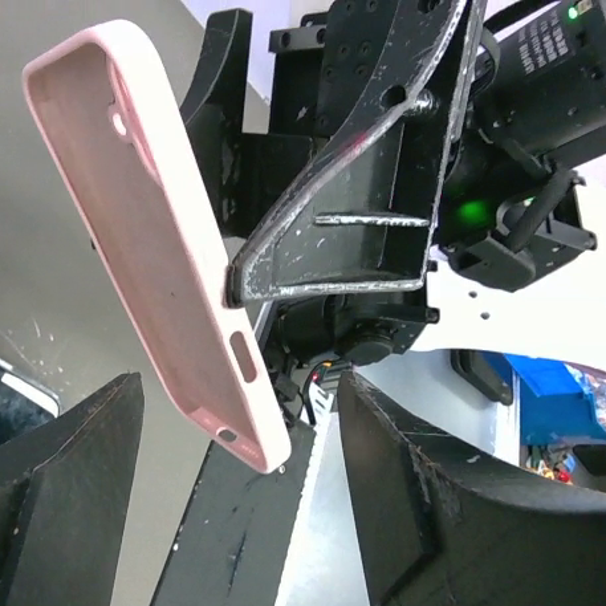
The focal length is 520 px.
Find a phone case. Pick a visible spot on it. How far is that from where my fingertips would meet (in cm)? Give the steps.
Where the fingertips would meet: at (238, 386), depth ≈ 14.9 cm
Phone case: at (102, 105), depth ≈ 14.6 cm
Ahead = object depth - fingertip depth = 14.6 - 14.9 = -0.3 cm
Right of the fingertips ≈ -3.8 cm
Down from the fingertips ≈ -7.9 cm
Distance = √(ahead² + right² + down²) = √((-0.3)² + (-3.8)² + (-7.9)²) = 8.8 cm
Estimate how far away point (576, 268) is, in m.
0.32
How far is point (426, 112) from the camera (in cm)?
16.8
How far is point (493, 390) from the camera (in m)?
0.81
